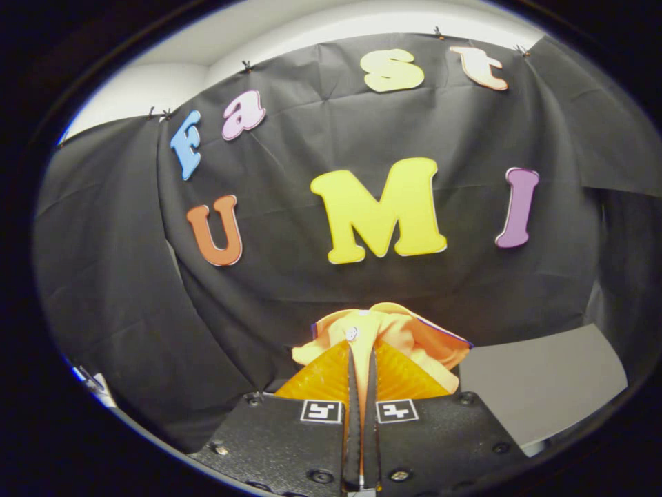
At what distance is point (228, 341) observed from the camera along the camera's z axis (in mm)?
994

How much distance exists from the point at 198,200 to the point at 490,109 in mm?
1126

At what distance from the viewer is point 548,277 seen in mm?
502

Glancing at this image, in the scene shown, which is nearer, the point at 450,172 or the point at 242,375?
the point at 450,172

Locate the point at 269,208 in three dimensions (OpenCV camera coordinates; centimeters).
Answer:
(-20.7, -15.2, 71.3)

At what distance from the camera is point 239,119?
2.089 ft

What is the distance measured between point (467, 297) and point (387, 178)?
51.6 cm

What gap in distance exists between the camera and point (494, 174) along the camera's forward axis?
478mm

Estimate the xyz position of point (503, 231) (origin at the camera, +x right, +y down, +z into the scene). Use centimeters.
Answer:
(52.2, -6.2, 52.6)

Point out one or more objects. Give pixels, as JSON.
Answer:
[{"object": "black cloth wall", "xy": [123, 276]}]

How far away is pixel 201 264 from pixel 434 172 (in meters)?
1.007

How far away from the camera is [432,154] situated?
51.5 cm

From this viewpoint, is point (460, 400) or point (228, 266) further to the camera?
point (228, 266)

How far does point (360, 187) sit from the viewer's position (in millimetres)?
602

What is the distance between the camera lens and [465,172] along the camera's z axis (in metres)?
0.505

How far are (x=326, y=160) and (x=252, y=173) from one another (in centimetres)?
26.8

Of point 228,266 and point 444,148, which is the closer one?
point 444,148

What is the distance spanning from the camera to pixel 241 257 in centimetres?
82.1
